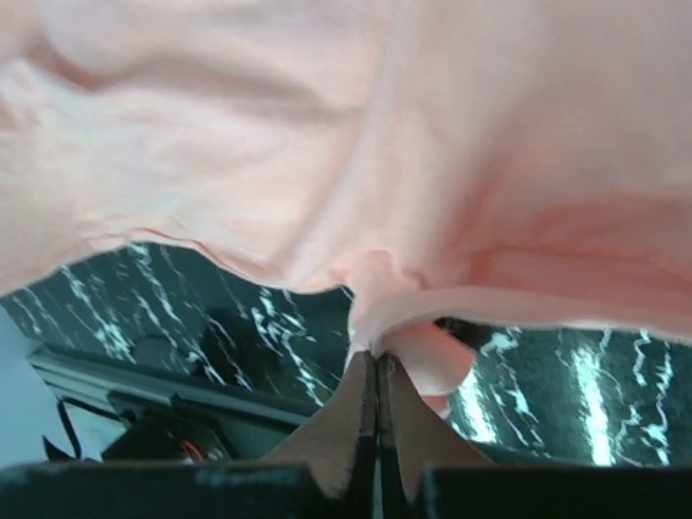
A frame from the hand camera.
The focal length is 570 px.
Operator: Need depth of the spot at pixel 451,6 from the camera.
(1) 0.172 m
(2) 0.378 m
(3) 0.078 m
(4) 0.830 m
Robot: 1
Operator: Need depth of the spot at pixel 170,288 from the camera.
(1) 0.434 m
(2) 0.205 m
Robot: 1
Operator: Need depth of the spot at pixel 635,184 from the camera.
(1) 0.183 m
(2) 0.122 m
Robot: 1
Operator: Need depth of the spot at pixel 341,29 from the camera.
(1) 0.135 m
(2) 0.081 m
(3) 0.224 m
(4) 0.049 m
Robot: 3
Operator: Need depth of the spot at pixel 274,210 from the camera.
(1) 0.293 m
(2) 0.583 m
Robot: 1
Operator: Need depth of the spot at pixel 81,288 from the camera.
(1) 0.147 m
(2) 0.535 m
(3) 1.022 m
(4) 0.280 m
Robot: 2
